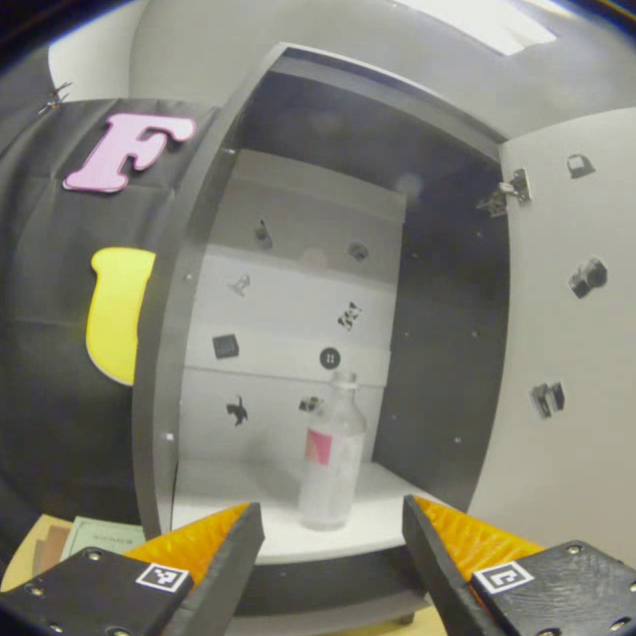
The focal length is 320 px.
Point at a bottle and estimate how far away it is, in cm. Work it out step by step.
Location: (334, 464)
Endpoints: (306, 448), (363, 455)
Size in the image = √((363 − 306)² + (455 − 448)²) = 57 px
Physical size ≈ 6.1 cm
Depth = focal length × physical size ÷ size in the image = 320 × 6.1 ÷ 57 = 34.2 cm
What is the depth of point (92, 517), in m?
0.495
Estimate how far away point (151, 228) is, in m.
0.618
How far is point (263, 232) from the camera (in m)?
0.522
